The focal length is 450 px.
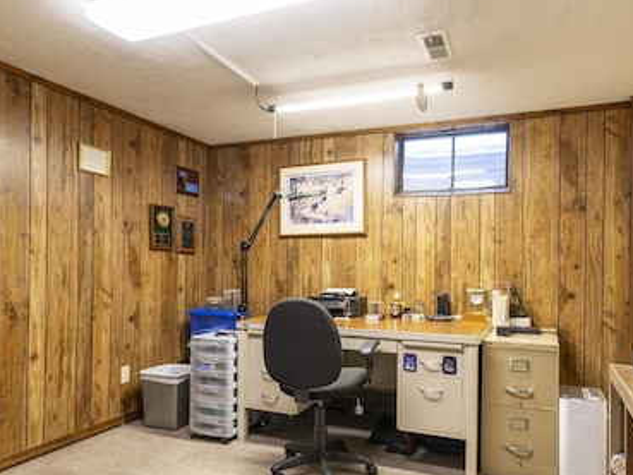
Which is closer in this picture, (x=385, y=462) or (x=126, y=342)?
(x=385, y=462)

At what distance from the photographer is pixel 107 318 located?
3.38m

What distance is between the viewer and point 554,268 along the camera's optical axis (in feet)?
10.5

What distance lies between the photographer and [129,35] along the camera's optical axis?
87.7 inches

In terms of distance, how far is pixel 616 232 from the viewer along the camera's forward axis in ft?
10.0

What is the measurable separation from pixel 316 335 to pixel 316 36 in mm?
1526

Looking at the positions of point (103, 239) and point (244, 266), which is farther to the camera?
point (244, 266)

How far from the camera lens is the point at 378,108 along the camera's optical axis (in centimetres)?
334

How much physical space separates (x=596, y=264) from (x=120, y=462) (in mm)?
3419

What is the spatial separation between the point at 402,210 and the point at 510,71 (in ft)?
4.39

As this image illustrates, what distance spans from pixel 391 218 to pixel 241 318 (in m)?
1.45

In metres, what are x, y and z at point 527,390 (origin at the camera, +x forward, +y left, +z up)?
(2.45, -1.20, -0.87)

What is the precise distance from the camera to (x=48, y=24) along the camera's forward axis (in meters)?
2.34

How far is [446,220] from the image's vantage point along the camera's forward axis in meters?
3.54

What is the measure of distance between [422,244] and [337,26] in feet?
6.13

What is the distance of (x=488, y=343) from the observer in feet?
8.42

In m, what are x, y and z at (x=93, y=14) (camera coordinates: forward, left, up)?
(2.11, 0.96, 0.96)

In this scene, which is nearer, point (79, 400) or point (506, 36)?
point (506, 36)

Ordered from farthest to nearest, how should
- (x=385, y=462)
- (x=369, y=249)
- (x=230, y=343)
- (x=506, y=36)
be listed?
(x=369, y=249) > (x=230, y=343) > (x=385, y=462) > (x=506, y=36)

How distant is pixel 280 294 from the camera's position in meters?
4.10

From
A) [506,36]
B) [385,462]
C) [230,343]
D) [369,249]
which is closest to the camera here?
[506,36]

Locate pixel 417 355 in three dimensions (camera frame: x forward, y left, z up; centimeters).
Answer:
(261, -61, -71)

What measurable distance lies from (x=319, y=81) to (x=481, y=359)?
1987 mm
